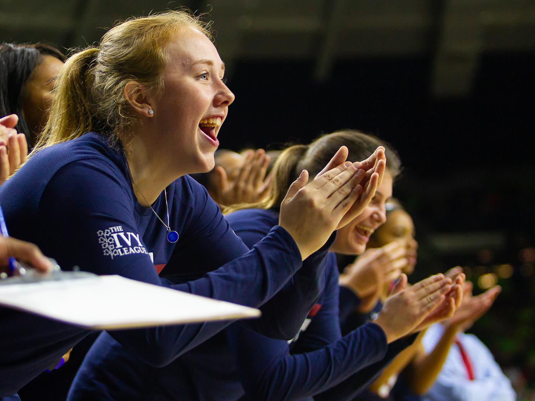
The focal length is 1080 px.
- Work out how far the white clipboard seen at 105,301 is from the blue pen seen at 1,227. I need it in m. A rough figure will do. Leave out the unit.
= 0.2
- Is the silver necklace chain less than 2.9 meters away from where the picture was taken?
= Yes.
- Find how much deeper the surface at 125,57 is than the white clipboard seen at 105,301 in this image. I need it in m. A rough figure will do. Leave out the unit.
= 0.6
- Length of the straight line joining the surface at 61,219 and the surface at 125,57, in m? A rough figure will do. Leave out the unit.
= 0.4
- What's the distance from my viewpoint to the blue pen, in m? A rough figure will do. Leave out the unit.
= 1.3
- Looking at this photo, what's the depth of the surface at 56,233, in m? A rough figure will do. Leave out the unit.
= 1.4
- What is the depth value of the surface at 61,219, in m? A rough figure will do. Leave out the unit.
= 1.4
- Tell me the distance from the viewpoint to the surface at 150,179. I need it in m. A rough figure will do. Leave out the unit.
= 1.6
